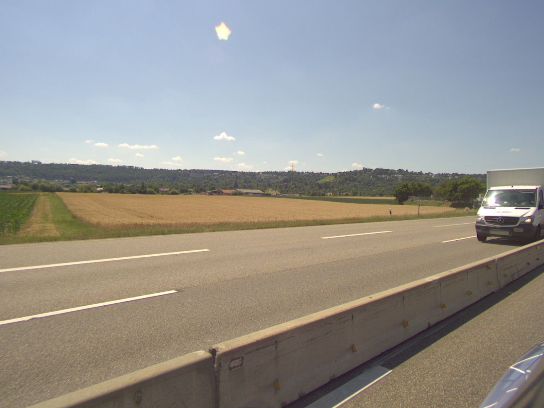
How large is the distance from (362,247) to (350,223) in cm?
1270

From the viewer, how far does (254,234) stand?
51.1 ft

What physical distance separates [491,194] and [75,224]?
2873 cm

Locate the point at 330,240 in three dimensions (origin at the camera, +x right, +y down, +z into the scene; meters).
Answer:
(2.27, 1.37, 13.39)

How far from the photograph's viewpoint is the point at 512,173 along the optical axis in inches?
607

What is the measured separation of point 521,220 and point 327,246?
7.48m

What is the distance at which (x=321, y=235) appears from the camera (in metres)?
15.4

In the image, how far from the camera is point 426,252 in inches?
416

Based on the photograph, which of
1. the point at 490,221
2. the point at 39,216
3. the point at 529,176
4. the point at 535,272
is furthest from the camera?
the point at 39,216

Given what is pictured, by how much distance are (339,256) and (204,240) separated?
5.47 m

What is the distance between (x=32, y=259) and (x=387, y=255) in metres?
9.44

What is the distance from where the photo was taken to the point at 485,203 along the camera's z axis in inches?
584

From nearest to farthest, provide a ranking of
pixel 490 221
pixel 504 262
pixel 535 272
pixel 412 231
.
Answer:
pixel 504 262 → pixel 535 272 → pixel 490 221 → pixel 412 231

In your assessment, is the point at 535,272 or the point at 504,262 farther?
the point at 535,272

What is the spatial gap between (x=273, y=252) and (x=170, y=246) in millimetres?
3464

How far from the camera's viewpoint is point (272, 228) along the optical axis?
1891cm

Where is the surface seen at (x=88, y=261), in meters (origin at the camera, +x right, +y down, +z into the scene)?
(-4.57, 1.37, 8.14)

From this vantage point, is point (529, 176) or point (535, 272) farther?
point (529, 176)

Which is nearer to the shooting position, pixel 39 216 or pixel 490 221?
pixel 490 221

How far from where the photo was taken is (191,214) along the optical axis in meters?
45.6

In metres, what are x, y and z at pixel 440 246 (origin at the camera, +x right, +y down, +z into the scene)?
(5.79, 1.40, 12.07)

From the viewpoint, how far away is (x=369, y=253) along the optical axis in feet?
33.1

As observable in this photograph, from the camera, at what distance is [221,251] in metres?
10.2
